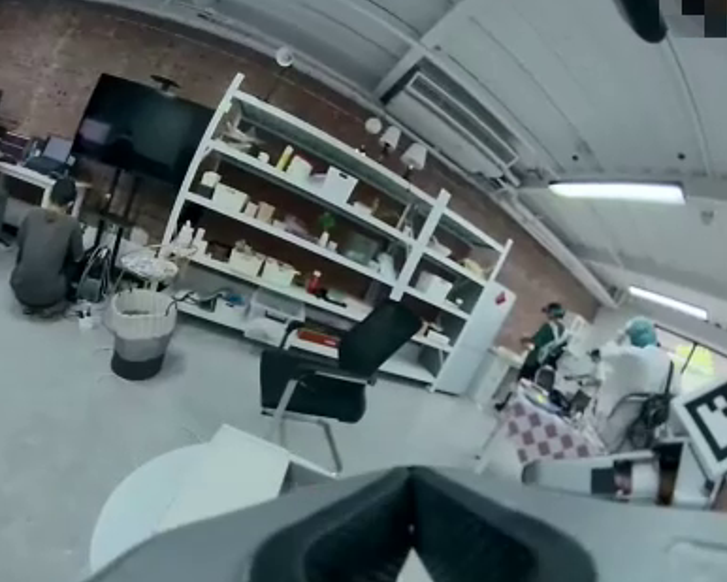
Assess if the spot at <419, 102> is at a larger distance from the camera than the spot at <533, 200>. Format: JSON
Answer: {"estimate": false}
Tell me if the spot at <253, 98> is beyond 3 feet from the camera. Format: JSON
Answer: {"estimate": true}
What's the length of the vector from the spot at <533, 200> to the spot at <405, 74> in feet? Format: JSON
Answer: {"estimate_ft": 8.5}
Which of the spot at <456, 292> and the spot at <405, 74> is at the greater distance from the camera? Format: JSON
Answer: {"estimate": "spot at <456, 292>"}
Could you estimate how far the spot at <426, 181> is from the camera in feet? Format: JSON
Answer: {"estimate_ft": 10.5}
